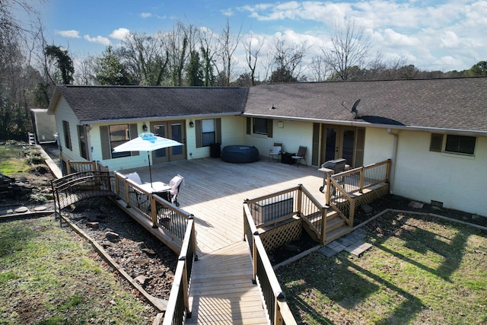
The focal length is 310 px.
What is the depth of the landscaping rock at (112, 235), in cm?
741.0
